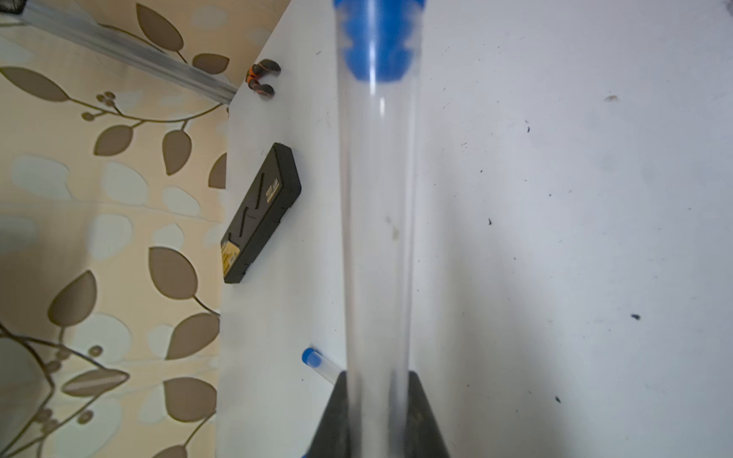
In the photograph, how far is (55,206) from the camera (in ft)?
1.66

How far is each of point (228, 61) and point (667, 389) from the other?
86.3cm

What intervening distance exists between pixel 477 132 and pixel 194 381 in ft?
2.08

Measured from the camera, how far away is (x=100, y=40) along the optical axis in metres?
0.60

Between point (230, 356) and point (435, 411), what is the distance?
0.44 metres

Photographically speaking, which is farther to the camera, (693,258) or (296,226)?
(296,226)

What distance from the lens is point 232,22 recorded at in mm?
612

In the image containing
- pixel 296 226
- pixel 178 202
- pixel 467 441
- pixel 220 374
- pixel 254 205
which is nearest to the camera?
pixel 467 441

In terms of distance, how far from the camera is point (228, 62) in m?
0.70

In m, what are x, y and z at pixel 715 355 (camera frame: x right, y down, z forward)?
(0.149, 0.050, 0.115)

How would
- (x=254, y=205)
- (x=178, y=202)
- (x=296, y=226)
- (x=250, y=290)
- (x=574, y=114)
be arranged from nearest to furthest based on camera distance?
1. (x=574, y=114)
2. (x=296, y=226)
3. (x=254, y=205)
4. (x=250, y=290)
5. (x=178, y=202)

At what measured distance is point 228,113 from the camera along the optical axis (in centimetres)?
76.1

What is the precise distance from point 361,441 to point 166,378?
2.010ft

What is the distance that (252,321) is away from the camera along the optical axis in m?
0.47

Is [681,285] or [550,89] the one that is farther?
[550,89]

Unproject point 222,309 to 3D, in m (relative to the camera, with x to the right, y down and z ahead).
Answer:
(-0.284, 0.150, 0.582)

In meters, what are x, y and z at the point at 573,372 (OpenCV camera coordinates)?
(0.113, 0.073, 0.151)

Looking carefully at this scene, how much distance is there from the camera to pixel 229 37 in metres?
0.64

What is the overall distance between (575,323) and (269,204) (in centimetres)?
37.0

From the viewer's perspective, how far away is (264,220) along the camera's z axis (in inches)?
16.68

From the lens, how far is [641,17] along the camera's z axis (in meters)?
0.14

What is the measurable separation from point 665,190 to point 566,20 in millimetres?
114

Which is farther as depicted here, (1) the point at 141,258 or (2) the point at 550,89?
(1) the point at 141,258
